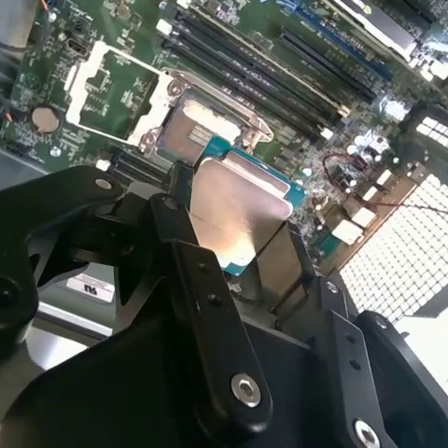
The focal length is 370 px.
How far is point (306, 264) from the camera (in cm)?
12.9
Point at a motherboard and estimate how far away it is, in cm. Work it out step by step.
Pixel: (133, 83)
Edge pixels: (8, 120), (402, 120)
Span in the image = 402 - 8 = 394 px
Physical span ≈ 32.1 cm
Depth = focal length · physical span / span in the image = 370 · 32.1 / 394 = 30.1 cm
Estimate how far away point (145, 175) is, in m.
0.318
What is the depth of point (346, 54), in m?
0.276
